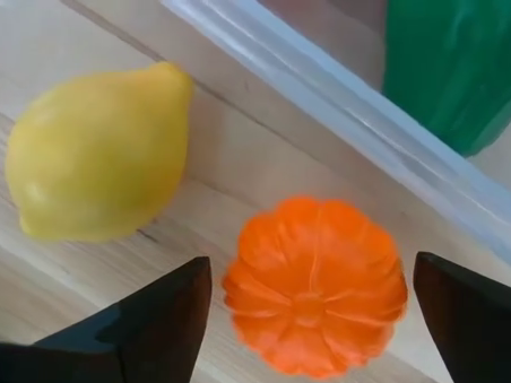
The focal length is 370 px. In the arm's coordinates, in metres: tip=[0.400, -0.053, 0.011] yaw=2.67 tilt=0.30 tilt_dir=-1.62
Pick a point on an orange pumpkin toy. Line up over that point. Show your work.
Orange pumpkin toy: at (314, 286)
Going straight down, the gripper lands at: (311, 271)
Offset right in the picture ≈ 0.001 m
Offset up in the picture ≈ 0.000 m
Picture right, in the arm's axes = (cos(yaw), sin(yaw)) = (cos(2.67), sin(2.67)) = (-0.891, 0.454)
Picture up, in the arm's axes = (-sin(yaw), cos(yaw)) = (-0.454, -0.891)
Move = offset right * picture right + offset up * picture up = 0.001 * (-0.891, 0.454) + 0.000 * (-0.454, -0.891) = (-0.001, 0.000) m
Target = tip + move = (0.400, -0.053) + (-0.001, 0.000) = (0.399, -0.053) m
Distance to move = sqrt((-0.001)^2 + 0.000^2) = 0.001 m
Already lined up (within 0.02 m)? 0.001 < 0.02, so yes
